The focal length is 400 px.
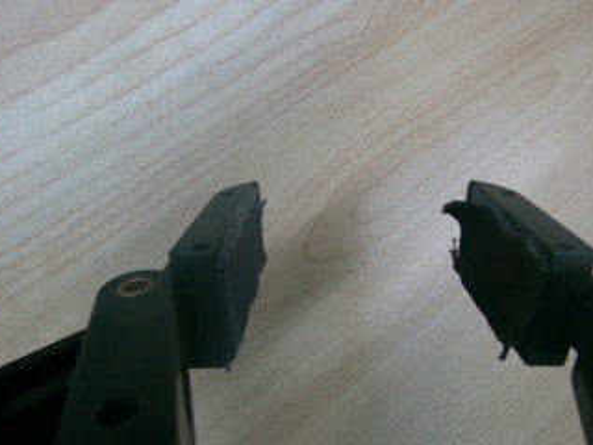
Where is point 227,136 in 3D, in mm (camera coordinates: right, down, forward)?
(-24, -31, 145)

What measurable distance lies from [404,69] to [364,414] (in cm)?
12.9

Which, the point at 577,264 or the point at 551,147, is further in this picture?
the point at 551,147

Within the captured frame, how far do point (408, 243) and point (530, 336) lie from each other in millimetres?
72

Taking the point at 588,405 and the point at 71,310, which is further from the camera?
the point at 71,310

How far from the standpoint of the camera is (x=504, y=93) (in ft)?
0.499

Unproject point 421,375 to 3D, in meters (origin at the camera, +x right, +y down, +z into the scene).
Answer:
(0.046, 0.057, 0.145)

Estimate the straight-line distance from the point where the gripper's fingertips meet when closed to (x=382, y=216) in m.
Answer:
0.044

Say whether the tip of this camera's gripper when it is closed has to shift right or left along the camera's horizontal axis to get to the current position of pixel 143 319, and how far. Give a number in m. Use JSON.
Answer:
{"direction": "left", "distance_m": 0.040}

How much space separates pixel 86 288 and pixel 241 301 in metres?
0.077

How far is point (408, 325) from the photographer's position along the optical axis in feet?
0.478

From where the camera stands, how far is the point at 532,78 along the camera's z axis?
6.03 inches

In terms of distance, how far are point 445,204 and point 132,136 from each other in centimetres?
11.2

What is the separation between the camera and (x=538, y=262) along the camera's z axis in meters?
0.073

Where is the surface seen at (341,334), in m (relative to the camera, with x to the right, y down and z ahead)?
(0.017, 0.040, 0.144)

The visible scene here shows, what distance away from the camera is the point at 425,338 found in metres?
0.146

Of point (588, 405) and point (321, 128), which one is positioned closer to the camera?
point (588, 405)

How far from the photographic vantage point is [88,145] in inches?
5.63

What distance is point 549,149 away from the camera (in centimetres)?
15.2

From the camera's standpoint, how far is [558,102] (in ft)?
0.503

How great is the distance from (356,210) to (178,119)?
0.070 m

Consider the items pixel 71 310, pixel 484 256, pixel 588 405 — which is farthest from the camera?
pixel 71 310

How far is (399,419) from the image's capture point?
14.4 cm

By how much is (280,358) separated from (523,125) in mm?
130

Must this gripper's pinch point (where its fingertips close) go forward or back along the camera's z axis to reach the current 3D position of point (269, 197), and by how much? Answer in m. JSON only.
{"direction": "forward", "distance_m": 0.038}

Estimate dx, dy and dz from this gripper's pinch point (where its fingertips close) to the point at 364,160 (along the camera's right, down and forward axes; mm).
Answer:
(10, -18, 41)

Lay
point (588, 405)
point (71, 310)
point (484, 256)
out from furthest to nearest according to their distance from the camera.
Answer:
1. point (71, 310)
2. point (484, 256)
3. point (588, 405)
